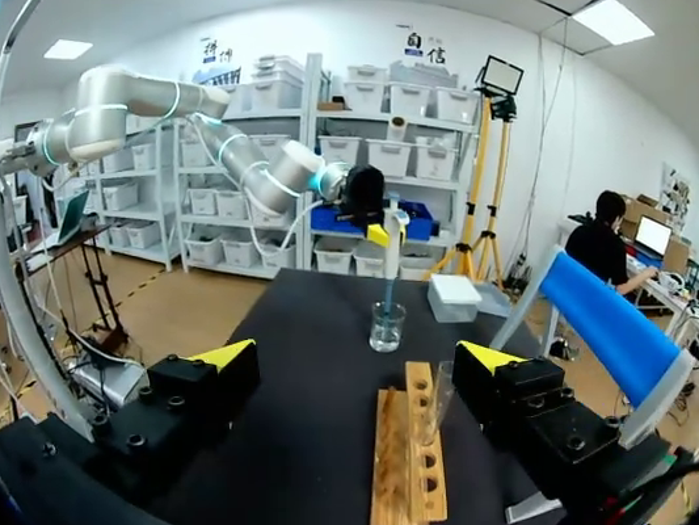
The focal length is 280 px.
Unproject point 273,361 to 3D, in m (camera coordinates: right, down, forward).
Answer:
(-0.141, 0.183, 0.476)

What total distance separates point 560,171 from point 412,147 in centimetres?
168.3

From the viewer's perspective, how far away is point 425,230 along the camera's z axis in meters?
1.85

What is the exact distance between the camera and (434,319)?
63.0 cm

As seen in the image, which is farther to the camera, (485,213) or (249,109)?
(485,213)

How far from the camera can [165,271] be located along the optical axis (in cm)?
226.2

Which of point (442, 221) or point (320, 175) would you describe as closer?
point (320, 175)

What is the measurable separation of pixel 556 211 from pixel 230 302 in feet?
10.15

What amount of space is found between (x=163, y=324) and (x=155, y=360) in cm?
36.4

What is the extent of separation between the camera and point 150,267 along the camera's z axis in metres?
2.29

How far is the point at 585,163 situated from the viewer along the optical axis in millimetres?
1936

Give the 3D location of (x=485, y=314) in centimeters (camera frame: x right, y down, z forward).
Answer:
(35.2, 13.8, 64.9)

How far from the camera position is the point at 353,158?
1.80 m

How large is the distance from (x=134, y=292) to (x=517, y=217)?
3538mm

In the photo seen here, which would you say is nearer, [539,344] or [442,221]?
[539,344]

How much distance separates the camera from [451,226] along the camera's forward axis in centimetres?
227.8

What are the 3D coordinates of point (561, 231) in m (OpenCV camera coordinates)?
(1.901, -0.249, 1.936)

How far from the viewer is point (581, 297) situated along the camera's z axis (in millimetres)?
253

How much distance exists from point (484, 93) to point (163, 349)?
8.409 feet

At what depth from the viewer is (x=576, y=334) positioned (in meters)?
1.67

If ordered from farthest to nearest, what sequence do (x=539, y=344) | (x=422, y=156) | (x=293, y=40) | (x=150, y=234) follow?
(x=150, y=234) → (x=293, y=40) → (x=422, y=156) → (x=539, y=344)

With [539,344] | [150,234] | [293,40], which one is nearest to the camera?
[539,344]

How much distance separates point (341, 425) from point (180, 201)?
2.39 metres
